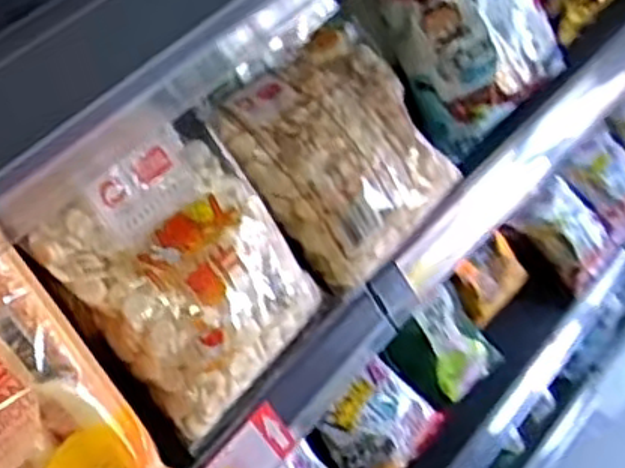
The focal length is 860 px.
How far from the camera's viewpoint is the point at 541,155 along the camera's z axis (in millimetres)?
1300

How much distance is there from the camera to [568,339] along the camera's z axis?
147.2 centimetres

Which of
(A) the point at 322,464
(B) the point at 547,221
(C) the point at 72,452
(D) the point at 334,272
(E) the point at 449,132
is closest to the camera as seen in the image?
(C) the point at 72,452

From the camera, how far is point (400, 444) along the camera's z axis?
3.619ft

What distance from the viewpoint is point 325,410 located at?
107.8 cm

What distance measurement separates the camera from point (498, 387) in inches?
56.59

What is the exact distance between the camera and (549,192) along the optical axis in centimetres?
131.8

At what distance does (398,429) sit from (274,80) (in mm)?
626

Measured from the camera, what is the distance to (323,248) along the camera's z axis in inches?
23.87

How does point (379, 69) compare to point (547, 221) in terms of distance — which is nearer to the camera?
point (379, 69)

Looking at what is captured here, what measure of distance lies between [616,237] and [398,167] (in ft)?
2.92

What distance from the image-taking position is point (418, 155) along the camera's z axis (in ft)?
2.07

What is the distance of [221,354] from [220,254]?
0.06m

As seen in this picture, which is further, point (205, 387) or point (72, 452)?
point (205, 387)

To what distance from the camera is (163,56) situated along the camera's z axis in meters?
0.21

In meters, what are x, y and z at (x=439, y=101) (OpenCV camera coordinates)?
(0.100, -0.106, 0.692)

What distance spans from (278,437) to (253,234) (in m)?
0.14

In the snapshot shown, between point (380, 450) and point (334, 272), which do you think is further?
point (380, 450)

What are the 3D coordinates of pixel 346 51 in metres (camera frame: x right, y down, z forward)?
(0.025, -0.137, 0.649)

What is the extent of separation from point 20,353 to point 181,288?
110 mm

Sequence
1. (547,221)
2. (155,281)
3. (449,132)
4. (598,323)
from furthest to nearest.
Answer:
(598,323), (547,221), (449,132), (155,281)

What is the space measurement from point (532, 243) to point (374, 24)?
0.69 metres

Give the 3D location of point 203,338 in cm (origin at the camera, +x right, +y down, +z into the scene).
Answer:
(-6.7, 6.4, 51.9)
